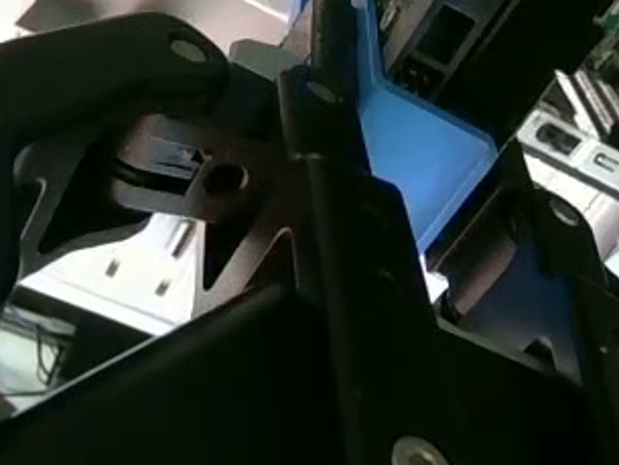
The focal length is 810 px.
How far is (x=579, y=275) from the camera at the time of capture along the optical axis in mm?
111

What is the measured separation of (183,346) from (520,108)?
3.31 inches

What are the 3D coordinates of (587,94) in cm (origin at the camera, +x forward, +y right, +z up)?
(43.3, 15.4, 7.6)

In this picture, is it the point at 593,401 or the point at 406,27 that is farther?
the point at 406,27

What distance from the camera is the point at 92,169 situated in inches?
4.07

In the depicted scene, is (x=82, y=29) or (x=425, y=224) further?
(x=425, y=224)

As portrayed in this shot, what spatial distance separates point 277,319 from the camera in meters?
0.082

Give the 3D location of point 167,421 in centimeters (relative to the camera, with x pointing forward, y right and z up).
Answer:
(6.8, -1.2, -1.5)

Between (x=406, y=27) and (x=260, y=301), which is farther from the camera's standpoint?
(x=406, y=27)

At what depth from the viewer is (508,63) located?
133mm

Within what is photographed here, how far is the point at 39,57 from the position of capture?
92 millimetres

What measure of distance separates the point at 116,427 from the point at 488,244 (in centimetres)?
7.9

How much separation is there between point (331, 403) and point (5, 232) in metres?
0.033

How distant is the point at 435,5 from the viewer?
5.11 inches

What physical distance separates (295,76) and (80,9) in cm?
40.2

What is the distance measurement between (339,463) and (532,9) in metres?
0.087

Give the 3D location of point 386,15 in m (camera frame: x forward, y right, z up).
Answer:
(0.146, 0.014, 0.041)

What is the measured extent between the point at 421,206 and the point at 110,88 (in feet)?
0.205

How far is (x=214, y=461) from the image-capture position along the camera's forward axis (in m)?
0.067

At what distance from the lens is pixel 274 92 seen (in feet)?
0.379

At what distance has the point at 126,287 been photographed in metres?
0.618
